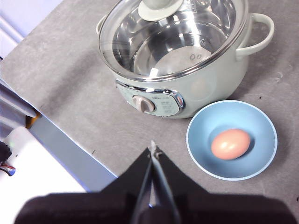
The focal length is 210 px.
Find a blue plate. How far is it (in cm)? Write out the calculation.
Location: (200, 145)
Endpoints: (231, 100), (231, 180)
Size in the image = 180 - 100 = 80 px
Actual size ~ 12.0 cm
Depth = focal length * actual size / size in the image = 210 * 12.0 / 80 = 31.5 cm
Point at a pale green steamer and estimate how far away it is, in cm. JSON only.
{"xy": [187, 78], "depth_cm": 28.6}
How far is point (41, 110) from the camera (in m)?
0.54
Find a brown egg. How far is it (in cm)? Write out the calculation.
Location: (230, 145)
Endpoints: (212, 153), (249, 135)
Size in the image = sqrt((249 - 212)**2 + (153 - 135)**2) = 41 px
Actual size ~ 6.1 cm
Depth = focal length * actual size / size in the image = 210 * 6.1 / 41 = 31.2 cm
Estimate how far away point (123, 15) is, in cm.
38.8
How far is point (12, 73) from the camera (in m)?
0.67
